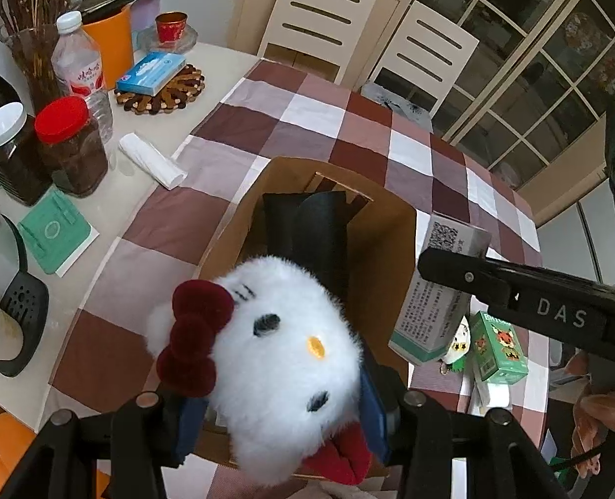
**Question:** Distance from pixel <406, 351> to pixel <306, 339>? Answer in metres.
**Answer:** 0.129 meters

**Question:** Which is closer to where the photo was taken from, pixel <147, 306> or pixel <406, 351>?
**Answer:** Pixel <406, 351>

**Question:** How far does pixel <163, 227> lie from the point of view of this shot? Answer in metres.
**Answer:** 0.305 meters

